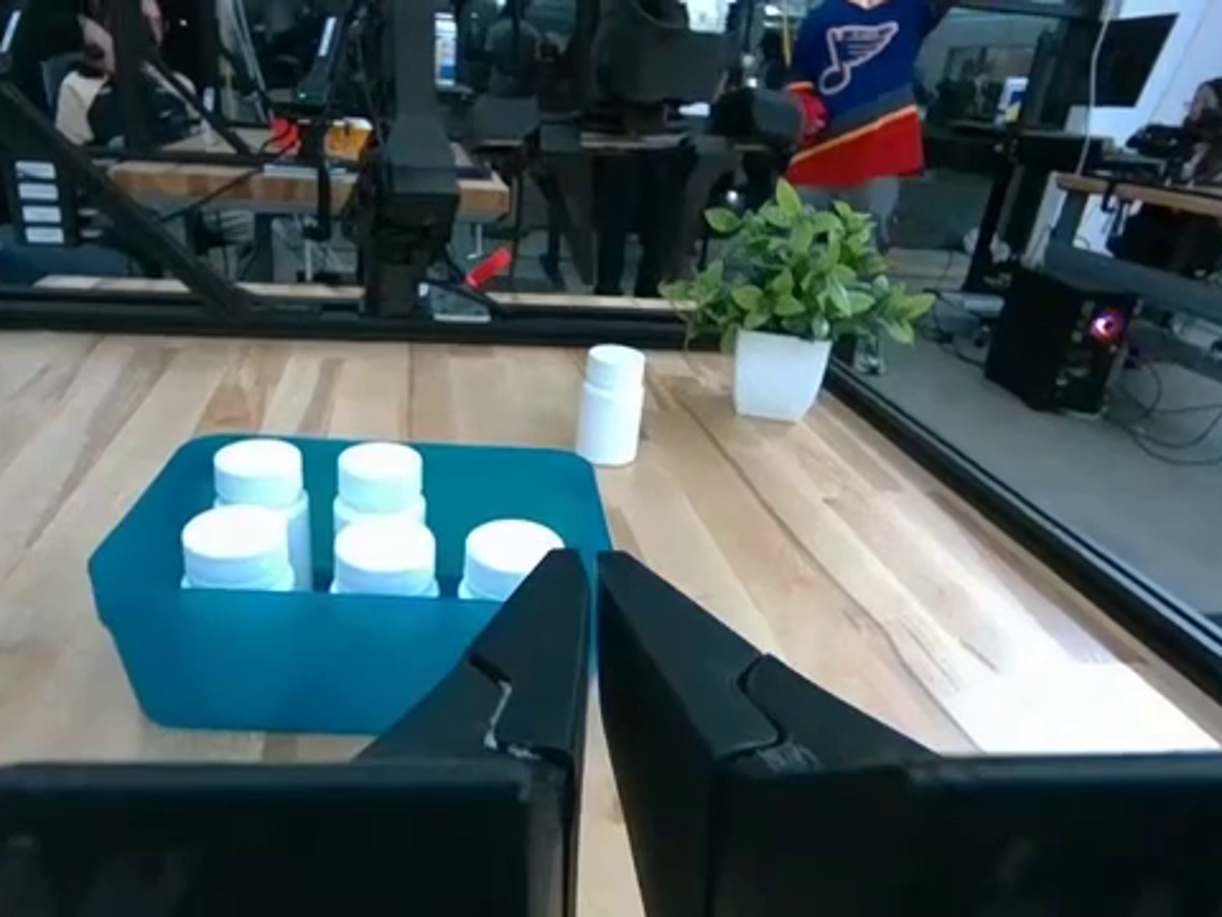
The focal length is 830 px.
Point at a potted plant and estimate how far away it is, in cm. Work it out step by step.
Location: (795, 291)
Edge pixels: (721, 337), (875, 232)
Size in the image = √((875 − 721)² + (337 − 232)²) = 186 px
Actual size ≈ 12.8 cm
Depth = focal length × actual size ÷ size in the image = 830 × 12.8 ÷ 186 = 57.1 cm
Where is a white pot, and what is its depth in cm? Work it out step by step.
Location: (777, 360)
Edge pixels: (735, 371), (821, 382)
Size in the image = √((821 − 735)² + (382 − 371)²) = 87 px
Actual size ≈ 6.3 cm
Depth = focal length × actual size ÷ size in the image = 830 × 6.3 ÷ 87 = 60.1 cm
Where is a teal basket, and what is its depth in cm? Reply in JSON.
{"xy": [314, 661], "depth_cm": 28.3}
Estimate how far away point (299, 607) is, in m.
0.27
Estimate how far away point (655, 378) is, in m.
0.70
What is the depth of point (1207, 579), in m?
1.96
